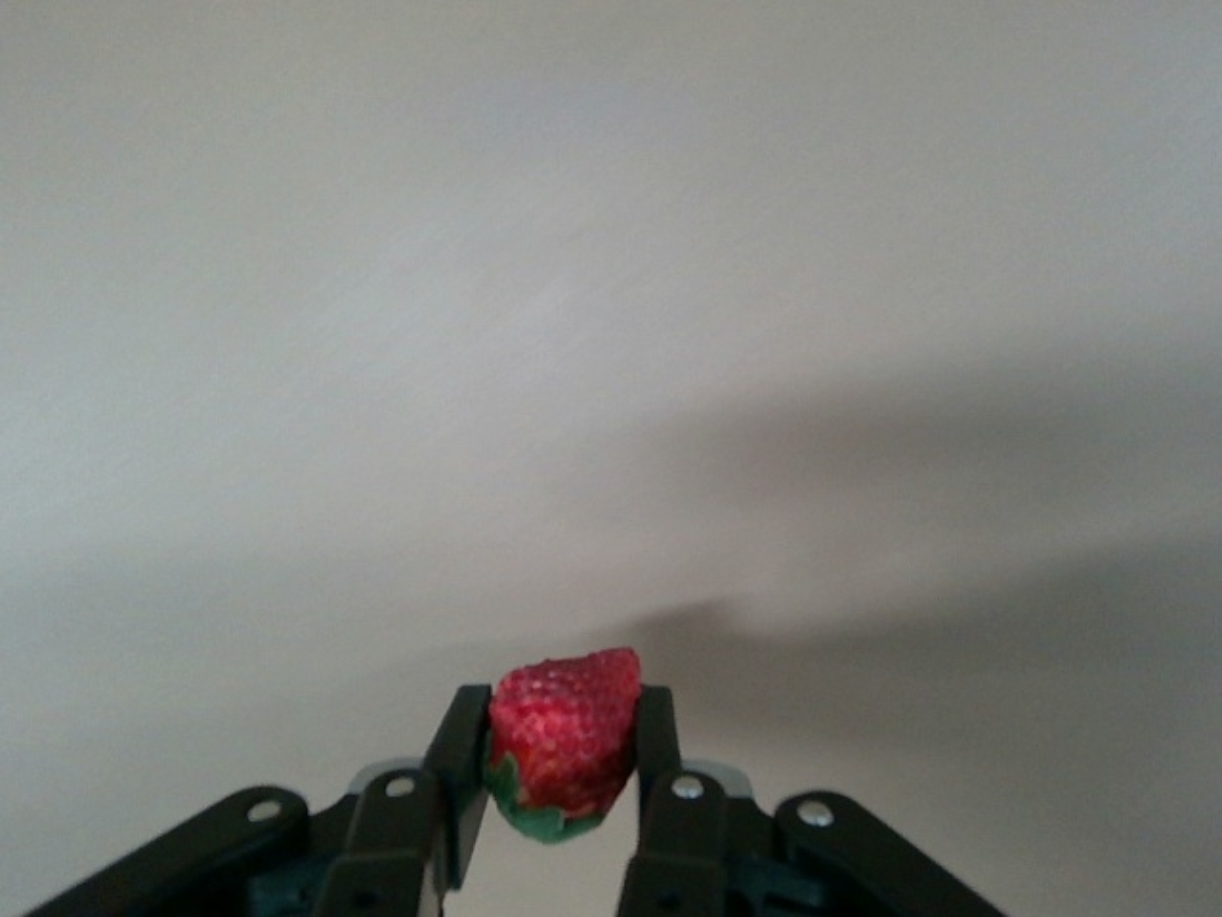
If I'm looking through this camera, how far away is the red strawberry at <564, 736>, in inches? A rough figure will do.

5in

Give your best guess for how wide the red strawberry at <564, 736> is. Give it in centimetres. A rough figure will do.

3cm

